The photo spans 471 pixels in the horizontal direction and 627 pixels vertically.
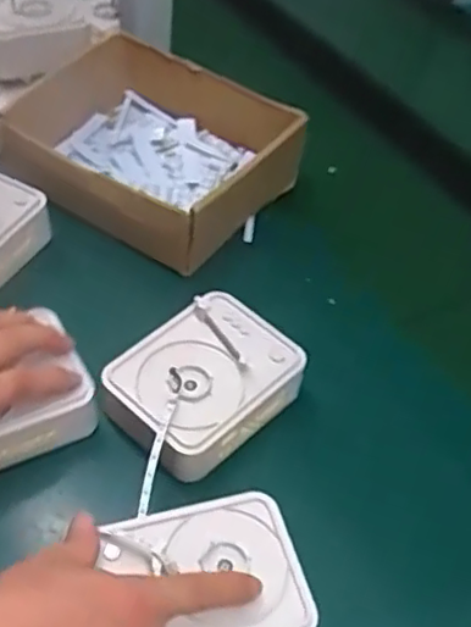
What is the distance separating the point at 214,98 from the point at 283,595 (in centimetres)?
46.6

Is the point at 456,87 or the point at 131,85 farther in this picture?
the point at 456,87

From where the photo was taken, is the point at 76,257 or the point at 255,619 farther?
the point at 76,257

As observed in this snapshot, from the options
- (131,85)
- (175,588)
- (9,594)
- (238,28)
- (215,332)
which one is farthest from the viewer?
(238,28)

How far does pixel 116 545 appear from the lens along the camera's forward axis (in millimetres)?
433

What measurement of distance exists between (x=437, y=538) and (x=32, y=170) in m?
0.443

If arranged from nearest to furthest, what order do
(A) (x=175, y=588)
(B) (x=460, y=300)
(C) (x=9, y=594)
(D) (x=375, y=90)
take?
1. (C) (x=9, y=594)
2. (A) (x=175, y=588)
3. (B) (x=460, y=300)
4. (D) (x=375, y=90)

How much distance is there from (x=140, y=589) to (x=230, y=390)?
182 mm

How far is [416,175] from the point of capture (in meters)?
0.808

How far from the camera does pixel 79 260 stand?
66.3 cm

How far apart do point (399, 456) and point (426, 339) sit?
0.315 feet

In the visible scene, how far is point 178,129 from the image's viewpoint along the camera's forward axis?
0.751 metres

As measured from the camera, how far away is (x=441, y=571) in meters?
0.555

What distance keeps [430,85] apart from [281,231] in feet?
1.673

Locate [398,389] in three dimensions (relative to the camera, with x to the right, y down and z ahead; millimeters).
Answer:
(119, 59, 559)

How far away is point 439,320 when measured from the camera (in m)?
0.610

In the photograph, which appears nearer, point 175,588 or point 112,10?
point 175,588

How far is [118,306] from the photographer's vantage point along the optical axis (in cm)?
64.7

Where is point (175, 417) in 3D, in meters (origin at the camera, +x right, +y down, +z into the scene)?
(-0.042, 0.072, 0.503)

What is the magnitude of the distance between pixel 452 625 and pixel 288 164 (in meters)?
0.411

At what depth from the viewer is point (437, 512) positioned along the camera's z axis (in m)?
0.550

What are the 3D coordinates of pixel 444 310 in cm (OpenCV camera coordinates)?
(16.7, 0.1, 62.1)

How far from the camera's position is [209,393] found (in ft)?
1.691
